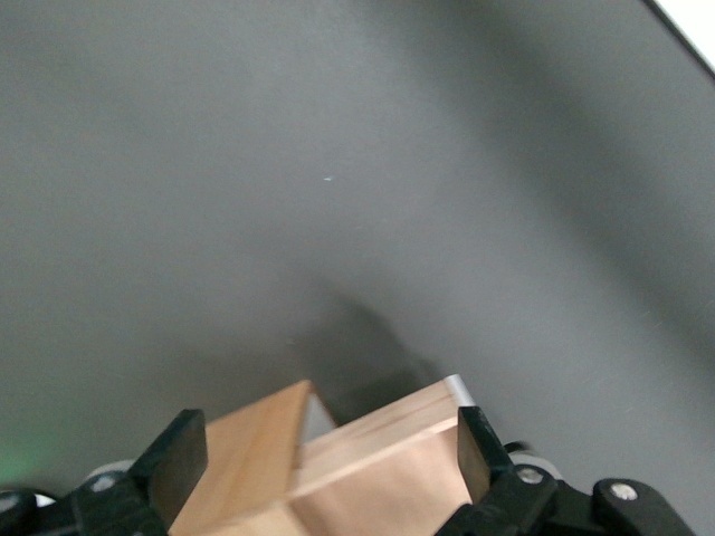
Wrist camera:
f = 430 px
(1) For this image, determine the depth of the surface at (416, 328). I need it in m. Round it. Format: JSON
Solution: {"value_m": 0.53}
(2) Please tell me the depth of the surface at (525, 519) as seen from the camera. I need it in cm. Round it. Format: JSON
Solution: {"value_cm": 9}
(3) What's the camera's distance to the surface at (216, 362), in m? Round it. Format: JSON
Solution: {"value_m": 0.55}
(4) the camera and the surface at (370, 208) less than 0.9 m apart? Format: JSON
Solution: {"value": true}
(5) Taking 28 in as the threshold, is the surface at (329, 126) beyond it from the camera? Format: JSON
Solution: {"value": false}
